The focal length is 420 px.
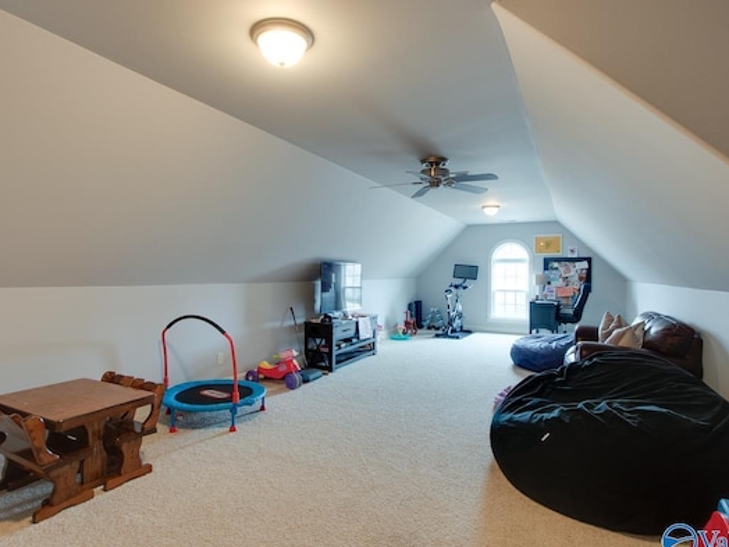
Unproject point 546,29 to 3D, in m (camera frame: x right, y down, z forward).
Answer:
(0.74, -0.99, 1.74)

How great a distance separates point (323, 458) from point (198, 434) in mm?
1148

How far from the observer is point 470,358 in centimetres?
642

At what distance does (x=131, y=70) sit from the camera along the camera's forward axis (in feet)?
7.91

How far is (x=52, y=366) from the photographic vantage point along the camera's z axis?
325cm

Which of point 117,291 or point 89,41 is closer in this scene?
point 89,41

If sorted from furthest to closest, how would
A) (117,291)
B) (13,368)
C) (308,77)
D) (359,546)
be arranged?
(117,291) → (13,368) → (308,77) → (359,546)

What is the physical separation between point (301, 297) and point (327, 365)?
108cm

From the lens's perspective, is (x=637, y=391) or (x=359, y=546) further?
(x=637, y=391)

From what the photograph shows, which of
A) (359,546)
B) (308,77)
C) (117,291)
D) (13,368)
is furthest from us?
(117,291)

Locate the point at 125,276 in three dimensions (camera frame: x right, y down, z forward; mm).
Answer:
(-2159, 25, 3730)

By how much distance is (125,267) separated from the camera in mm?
3646

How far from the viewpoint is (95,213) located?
3.04 meters

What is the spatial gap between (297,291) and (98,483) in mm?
3699

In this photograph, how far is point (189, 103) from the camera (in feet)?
9.26

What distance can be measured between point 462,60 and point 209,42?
1347 mm

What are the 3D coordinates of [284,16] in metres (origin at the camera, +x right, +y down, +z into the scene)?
(-0.37, -1.18, 1.92)

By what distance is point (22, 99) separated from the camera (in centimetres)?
221

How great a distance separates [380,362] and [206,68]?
468cm

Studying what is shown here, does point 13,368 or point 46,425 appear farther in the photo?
point 13,368

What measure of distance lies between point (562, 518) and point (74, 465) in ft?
9.10

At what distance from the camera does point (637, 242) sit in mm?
4171

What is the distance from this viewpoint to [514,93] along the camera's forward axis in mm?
2746
